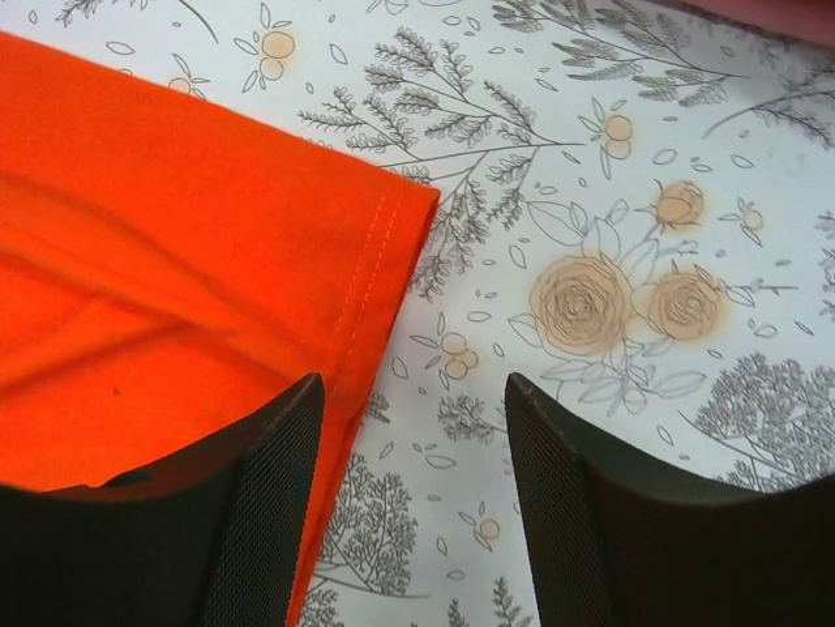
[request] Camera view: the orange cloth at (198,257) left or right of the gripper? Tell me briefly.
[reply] Left!
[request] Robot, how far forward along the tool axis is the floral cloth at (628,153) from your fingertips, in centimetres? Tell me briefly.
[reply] 9.8 cm along the approach axis.
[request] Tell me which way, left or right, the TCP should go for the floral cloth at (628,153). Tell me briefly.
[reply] That's right.
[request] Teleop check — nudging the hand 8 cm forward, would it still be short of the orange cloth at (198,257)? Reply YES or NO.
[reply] NO.
